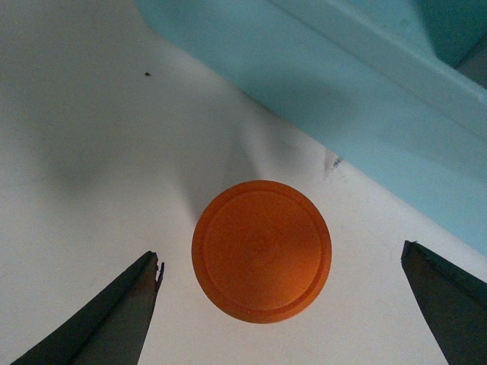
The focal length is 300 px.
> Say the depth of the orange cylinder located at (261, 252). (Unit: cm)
Around 9.9 cm.
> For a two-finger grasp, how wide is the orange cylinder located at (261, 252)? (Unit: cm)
Something like 4.6 cm.
